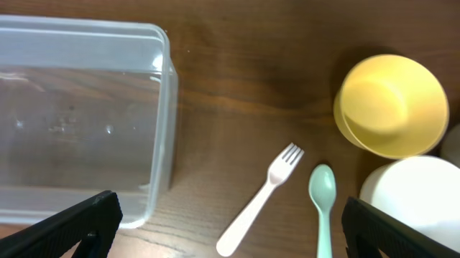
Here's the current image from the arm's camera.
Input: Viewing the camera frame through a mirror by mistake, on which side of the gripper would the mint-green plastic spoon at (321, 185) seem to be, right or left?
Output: Left
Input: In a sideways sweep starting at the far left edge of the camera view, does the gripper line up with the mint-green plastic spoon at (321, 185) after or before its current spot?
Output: After
